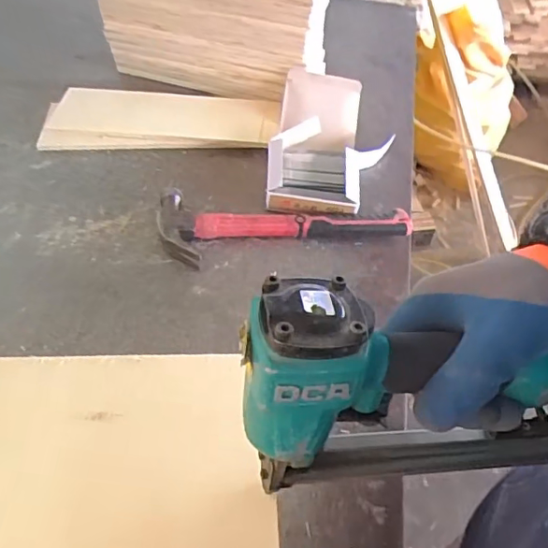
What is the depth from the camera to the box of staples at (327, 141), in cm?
78.2
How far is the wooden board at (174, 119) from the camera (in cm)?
83.8
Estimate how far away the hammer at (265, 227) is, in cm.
69.6
